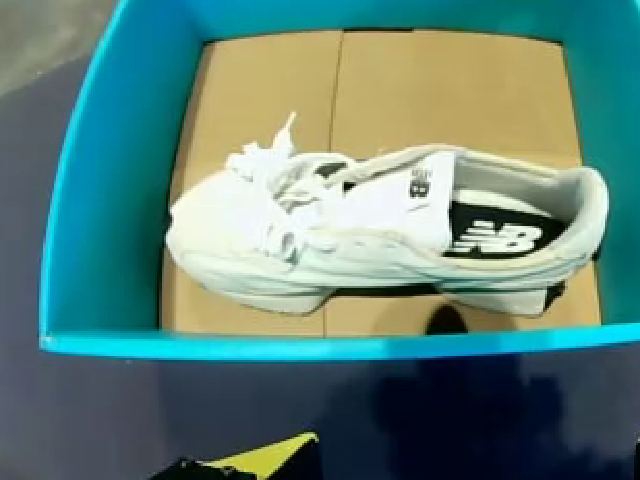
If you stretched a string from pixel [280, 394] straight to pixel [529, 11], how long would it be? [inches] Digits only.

14.7

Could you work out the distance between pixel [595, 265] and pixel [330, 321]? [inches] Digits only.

8.1

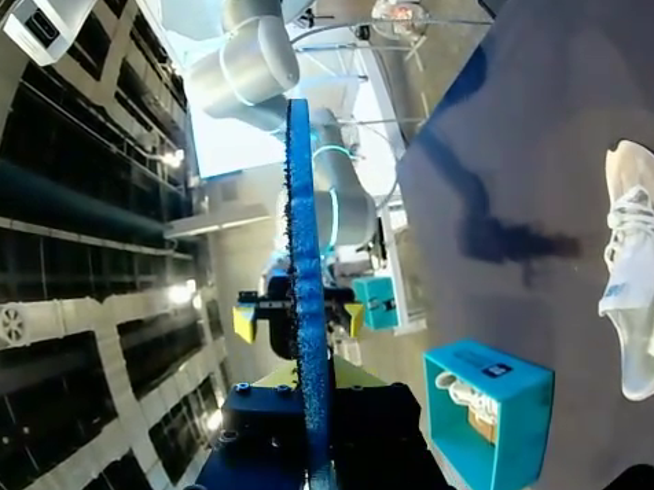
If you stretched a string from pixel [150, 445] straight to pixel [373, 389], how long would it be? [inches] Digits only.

286.0

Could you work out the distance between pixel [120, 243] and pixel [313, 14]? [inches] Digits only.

213.1

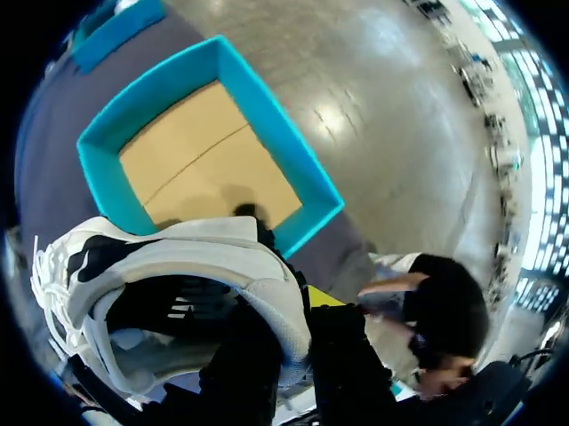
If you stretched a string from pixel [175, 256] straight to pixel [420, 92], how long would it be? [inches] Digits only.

119.3

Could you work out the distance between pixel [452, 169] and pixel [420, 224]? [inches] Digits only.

53.2

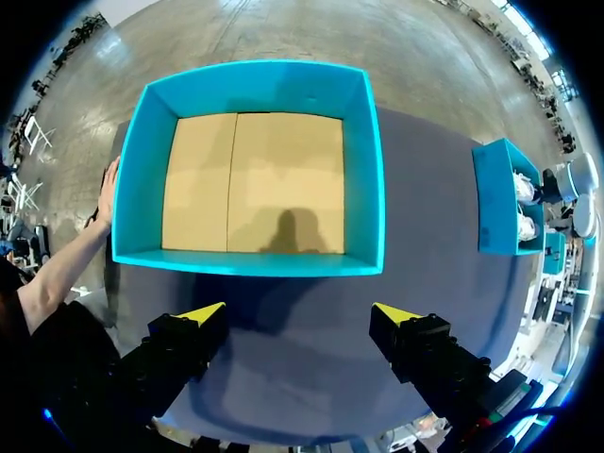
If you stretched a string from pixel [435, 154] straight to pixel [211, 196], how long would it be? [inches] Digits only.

20.0

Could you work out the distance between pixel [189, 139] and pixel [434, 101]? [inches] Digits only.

79.0

